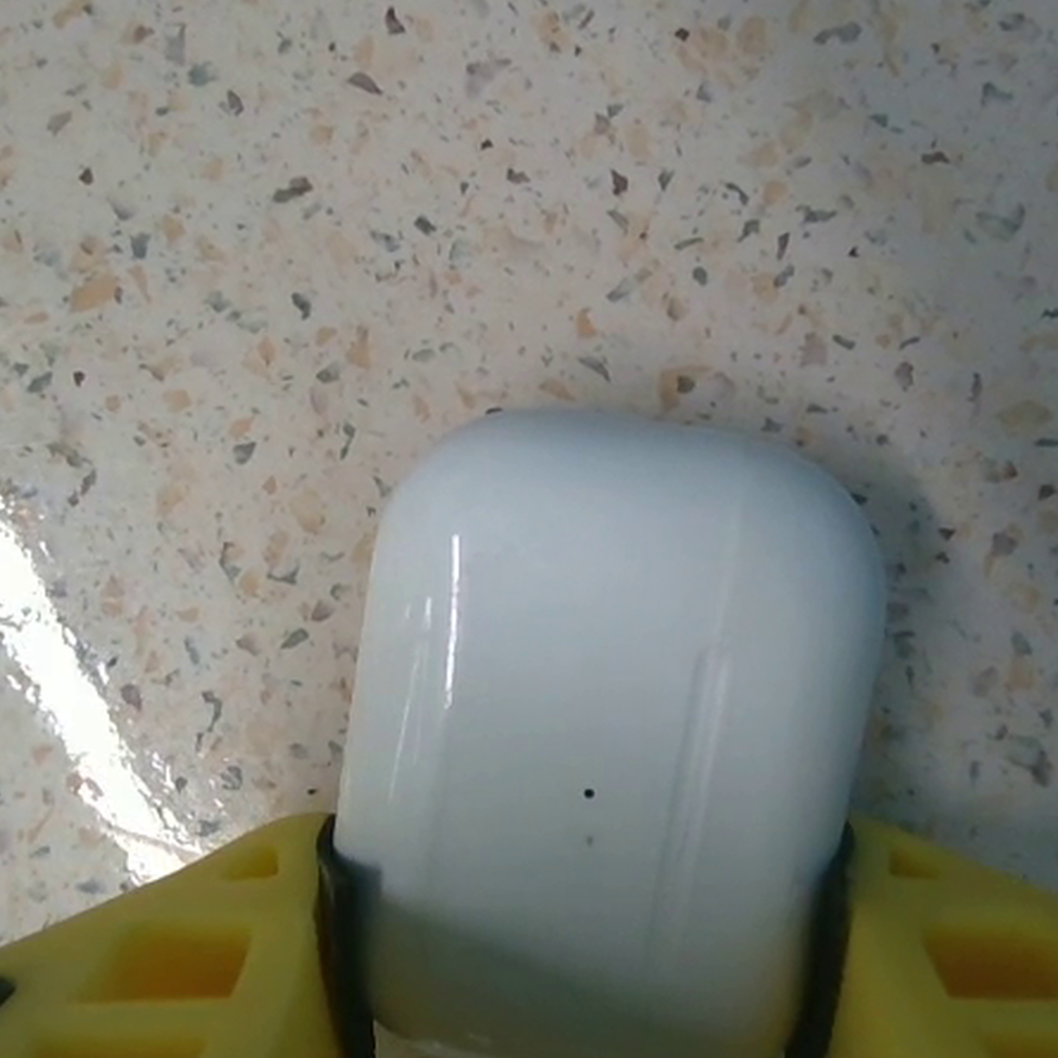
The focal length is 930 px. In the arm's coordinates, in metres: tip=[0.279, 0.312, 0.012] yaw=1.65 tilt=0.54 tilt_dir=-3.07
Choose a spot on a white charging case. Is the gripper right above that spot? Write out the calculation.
White charging case: at (602, 714)
Spot straight below the gripper: (583, 878)
Error right in the picture ≈ 0.001 m
Error up in the picture ≈ 0.018 m
Picture right, in the arm's axes = (cos(yaw), sin(yaw)) = (cos(1.65), sin(1.65)) = (-0.079, 0.997)
Picture up, in the arm's axes = (-sin(yaw), cos(yaw)) = (-0.997, -0.079)
Move = error right * picture right + error up * picture up = 0.001 * (-0.079, 0.997) + 0.018 * (-0.997, -0.079) = (-0.018, 0.000) m
New position = tip + move = (0.279, 0.312) + (-0.018, 0.000) = (0.261, 0.312) m
Distance to move = sqrt((-0.018)^2 + 0.000^2) = 0.018 m
Lined up (within 0.02 m)? 0.018 < 0.02, so yes
